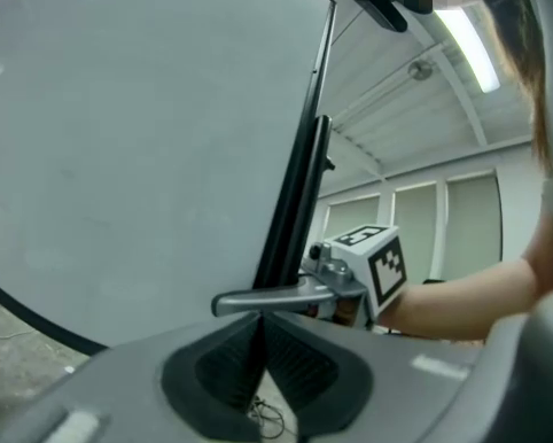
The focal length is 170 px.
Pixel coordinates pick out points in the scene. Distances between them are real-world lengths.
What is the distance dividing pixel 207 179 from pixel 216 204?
23 mm

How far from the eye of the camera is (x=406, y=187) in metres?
2.41

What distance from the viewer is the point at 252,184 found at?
0.510ft

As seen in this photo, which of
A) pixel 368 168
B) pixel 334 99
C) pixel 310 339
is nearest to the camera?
pixel 310 339

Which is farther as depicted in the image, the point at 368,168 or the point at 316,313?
the point at 368,168

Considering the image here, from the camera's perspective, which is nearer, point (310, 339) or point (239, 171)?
point (310, 339)

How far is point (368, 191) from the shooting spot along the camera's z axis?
3042 mm

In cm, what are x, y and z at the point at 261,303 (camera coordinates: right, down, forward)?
(-1.1, 6.4, 12.6)

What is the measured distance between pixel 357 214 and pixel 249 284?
11.178 ft

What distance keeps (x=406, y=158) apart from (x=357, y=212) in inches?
50.31

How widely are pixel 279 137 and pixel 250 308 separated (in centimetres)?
16.5

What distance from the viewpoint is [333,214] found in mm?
3791

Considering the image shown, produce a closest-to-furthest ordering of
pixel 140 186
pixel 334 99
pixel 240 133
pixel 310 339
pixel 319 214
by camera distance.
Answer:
pixel 310 339, pixel 140 186, pixel 240 133, pixel 334 99, pixel 319 214

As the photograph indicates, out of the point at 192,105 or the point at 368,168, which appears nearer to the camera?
the point at 192,105

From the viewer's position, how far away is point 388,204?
2.62m

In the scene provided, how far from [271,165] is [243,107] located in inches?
2.73

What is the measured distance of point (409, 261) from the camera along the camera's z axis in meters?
2.12

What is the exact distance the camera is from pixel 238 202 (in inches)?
5.80

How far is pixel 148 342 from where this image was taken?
5.4 cm

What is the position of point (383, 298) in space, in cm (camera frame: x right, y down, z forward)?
(11.2, 7.8, 15.8)

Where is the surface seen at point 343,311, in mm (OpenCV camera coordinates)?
(66, 84, 151)

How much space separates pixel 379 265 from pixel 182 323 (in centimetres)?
19.4

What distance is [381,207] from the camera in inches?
107.38
